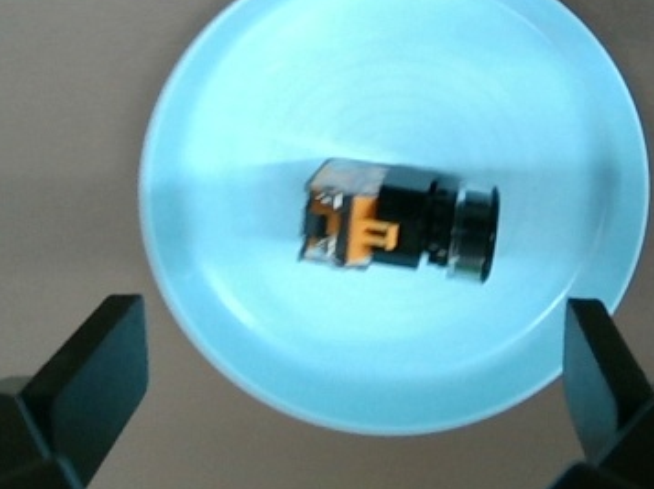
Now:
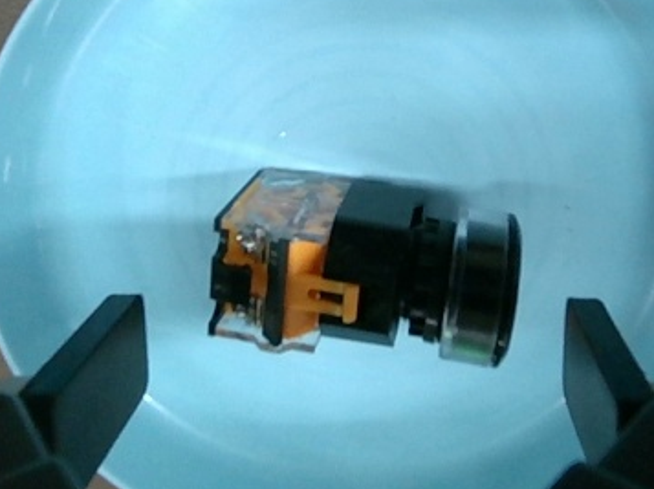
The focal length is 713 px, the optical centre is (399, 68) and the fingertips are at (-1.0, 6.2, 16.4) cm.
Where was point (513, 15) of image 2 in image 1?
[498, 59]
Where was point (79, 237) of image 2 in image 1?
[209, 200]
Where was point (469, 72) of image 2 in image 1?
[468, 95]
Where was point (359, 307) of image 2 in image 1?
[397, 239]
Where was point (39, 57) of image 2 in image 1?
[189, 83]
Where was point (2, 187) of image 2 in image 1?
[161, 167]
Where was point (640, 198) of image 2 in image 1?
[583, 181]
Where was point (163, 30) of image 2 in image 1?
[268, 65]
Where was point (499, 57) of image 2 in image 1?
[488, 86]
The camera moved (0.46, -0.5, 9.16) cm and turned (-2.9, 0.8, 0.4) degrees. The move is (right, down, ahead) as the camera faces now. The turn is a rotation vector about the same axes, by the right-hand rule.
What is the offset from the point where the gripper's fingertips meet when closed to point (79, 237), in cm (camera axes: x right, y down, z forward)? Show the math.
In image 1: (209, 200)
Lens distortion: small
Without the rotation = (209, 200) rotated by (2.9, -0.8, -0.4) degrees = (201, 165)
Parallax in x = 201 - 79 = 122 px
Pixels from centre = 201 - 399 = -198 px
Depth = (focal length * move right - pixels from centre * move ahead) / parallax = (713 * 0.46 - (-198) * 9.16) / 122 = (327.98 - (-1813.68)) / 122 = 2141.66 / 122 = 17.6 cm
Right of the camera = (x - centre x) * depth / focal length = (79 - 399) * 17.6 / 713 = -7.9 cm
Down from the camera = (y - centre y) * depth / focal length = (237 - 68) * 17.6 / 713 = 4.2 cm
Offset = (right, down, depth) - fingertips = (-7.9, 4.2, 17.6) - (-1.0, 6.2, 16.4) = (-6.9, -2.0, 1.2) cm
Between the fingers? no
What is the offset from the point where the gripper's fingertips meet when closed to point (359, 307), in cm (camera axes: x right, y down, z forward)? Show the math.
In image 1: (397, 239)
Lens distortion: small
Without the rotation = (397, 239) rotated by (2.9, -0.8, -0.4) degrees = (388, 201)
Parallax in y = 201 - 307 = -106 px
Pixels from centre = 201 - 68 = 133 px
Depth = (focal length * move down - pixels from centre * move ahead) / parallax = (713 * (-0.5) - 133 * 9.16) / (-106) = (-356.5 - 1218.28) / (-106) = -1574.78 / (-106) = 14.9 cm
Right of the camera = (x - centre x) * depth / focal length = (359 - 399) * 14.9 / 713 = -0.8 cm
Down from the camera = (y - centre y) * depth / focal length = (307 - 68) * 14.9 / 713 = 5.0 cm
Offset = (right, down, depth) - fingertips = (-0.8, 5.0, 14.9) - (-1.0, 6.2, 16.4) = (0.2, -1.2, -1.5) cm
Between the fingers? maybe
